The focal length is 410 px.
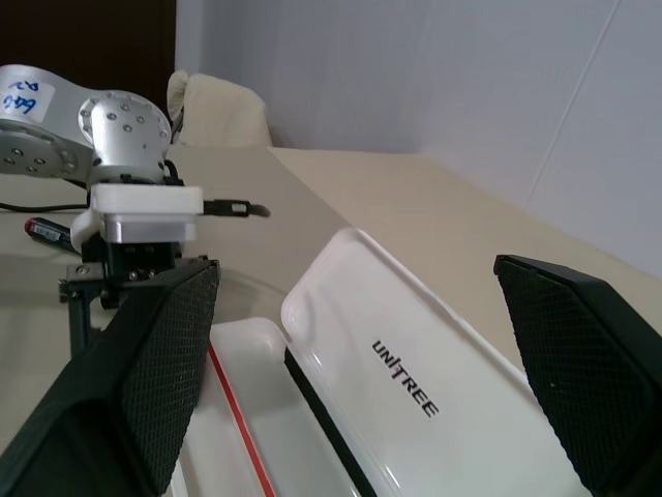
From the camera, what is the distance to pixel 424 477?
201mm

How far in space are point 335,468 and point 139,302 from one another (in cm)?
20.1

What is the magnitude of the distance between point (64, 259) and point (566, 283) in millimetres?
377

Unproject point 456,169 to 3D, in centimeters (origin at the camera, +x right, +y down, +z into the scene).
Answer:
(27.5, -16.6, 85.9)

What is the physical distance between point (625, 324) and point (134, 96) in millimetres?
298

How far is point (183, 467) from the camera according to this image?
217 millimetres

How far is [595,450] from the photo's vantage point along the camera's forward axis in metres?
0.07

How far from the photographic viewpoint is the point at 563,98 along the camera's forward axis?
26.58 inches

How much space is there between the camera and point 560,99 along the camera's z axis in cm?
67.8

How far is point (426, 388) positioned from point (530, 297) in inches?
5.54

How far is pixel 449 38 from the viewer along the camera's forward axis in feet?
2.72

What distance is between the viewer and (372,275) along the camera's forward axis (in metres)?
0.25

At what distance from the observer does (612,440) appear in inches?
2.47

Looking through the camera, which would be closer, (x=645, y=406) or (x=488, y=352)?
(x=645, y=406)

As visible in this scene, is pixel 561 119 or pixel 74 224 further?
pixel 561 119

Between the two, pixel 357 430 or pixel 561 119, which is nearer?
pixel 357 430

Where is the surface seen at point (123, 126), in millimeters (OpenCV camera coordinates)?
(-130, -78, 261)

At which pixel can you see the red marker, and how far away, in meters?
(47, 230), 0.350 meters
